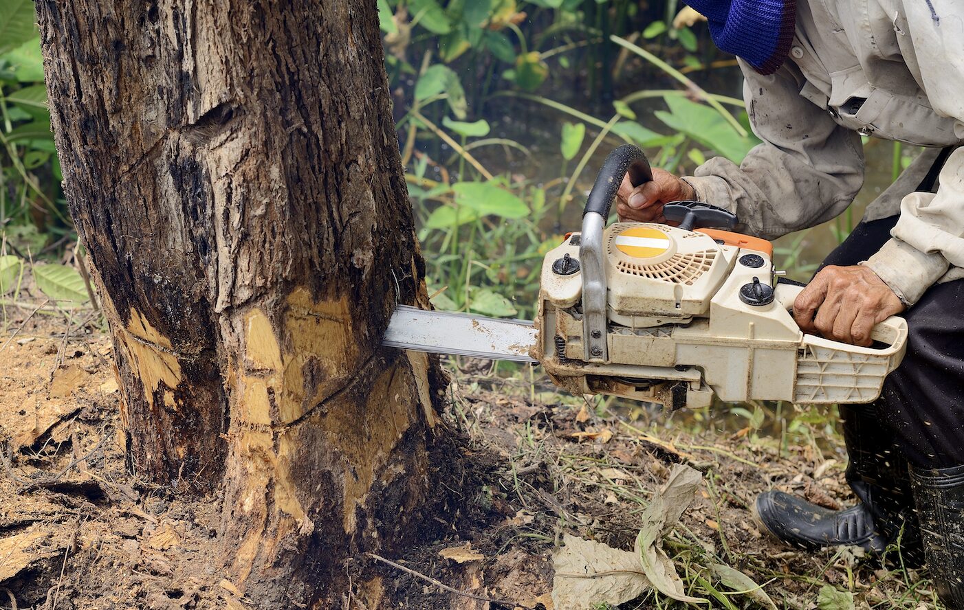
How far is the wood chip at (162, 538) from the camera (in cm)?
186.1
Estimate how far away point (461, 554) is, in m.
1.94
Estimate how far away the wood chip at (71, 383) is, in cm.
231.8
